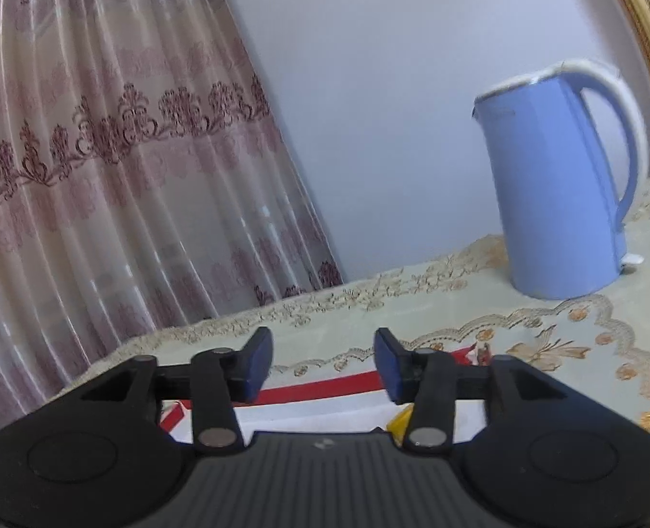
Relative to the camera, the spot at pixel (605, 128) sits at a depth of sixty-five centimetres.
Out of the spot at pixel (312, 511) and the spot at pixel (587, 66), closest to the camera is the spot at pixel (312, 511).
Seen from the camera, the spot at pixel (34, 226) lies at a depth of seventy-five centimetres.
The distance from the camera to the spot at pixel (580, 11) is fifty-three centimetres.
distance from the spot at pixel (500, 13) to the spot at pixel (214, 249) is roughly one hundred fourteen centimetres
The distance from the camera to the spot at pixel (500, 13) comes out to seventy-two centimetres.
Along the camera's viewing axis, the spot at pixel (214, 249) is one hundred thirteen centimetres out.
